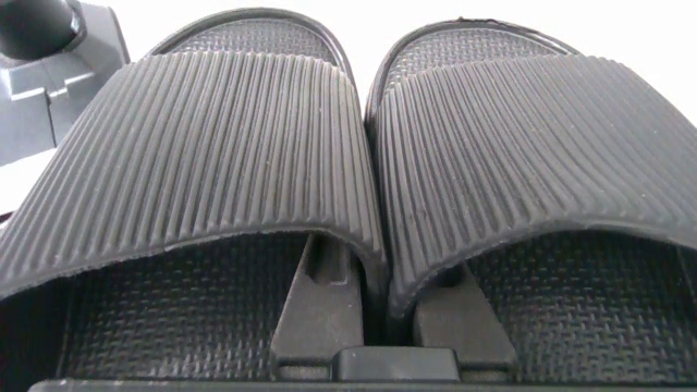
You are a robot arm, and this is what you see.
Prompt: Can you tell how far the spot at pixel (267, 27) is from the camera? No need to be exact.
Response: approximately 5 inches

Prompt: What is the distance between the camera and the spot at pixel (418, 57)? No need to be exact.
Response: approximately 5 inches

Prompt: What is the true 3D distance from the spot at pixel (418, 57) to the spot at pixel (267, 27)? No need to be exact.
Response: approximately 2 inches

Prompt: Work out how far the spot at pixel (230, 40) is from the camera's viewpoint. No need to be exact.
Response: approximately 5 inches

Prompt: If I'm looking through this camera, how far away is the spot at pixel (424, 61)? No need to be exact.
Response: approximately 5 inches

